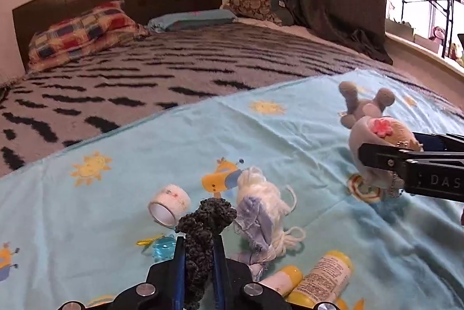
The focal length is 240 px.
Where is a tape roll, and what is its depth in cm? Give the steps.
Pixel: (169, 202)
Opposite edges: (156, 222), (183, 189)
Span in the image = sqrt((183 - 156)**2 + (222 - 189)**2) = 43 px
Physical span ~ 4.0 cm
Distance = focal length * physical span / span in the image = 240 * 4.0 / 43 = 22.3 cm
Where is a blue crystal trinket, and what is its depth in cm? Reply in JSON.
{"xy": [162, 245], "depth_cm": 20.2}
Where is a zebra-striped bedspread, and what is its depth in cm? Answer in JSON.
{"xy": [199, 72], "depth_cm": 53.7}
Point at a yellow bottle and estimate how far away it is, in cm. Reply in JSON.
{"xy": [320, 279], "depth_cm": 14.2}
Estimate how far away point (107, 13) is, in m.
1.03
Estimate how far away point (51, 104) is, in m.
0.57
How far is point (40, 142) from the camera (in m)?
0.39
